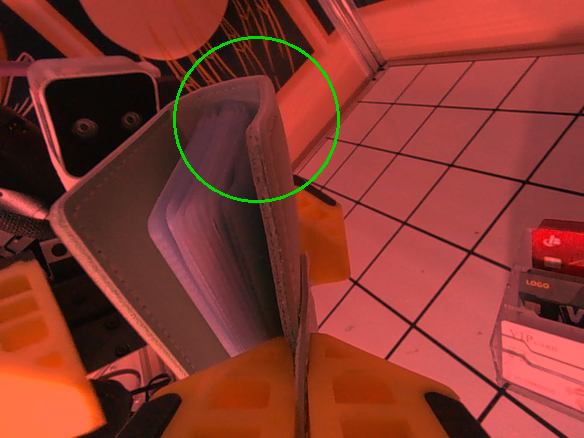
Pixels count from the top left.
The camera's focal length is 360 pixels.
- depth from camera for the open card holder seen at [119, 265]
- 3 inches
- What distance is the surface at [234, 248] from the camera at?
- 3 inches
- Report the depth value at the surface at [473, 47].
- 24 inches
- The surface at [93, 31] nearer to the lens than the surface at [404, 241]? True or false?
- false
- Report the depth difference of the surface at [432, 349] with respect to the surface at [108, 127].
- 8 inches
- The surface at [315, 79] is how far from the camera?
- 31 inches
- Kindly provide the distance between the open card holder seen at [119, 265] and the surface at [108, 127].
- 3 inches
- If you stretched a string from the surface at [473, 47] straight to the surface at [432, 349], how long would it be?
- 20 inches
